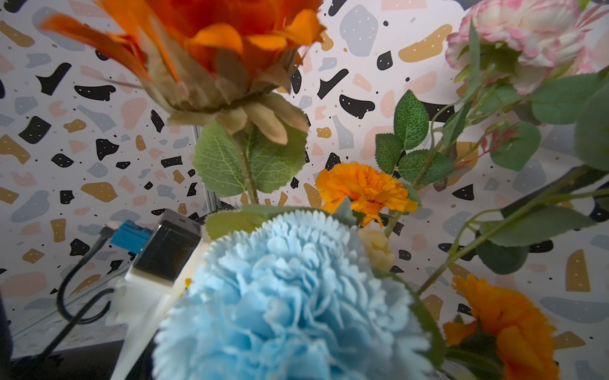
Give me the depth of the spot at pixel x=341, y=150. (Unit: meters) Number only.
0.391
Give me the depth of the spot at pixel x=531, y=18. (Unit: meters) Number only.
0.140
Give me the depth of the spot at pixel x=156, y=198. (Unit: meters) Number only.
0.576
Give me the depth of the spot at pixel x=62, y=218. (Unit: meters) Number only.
0.442
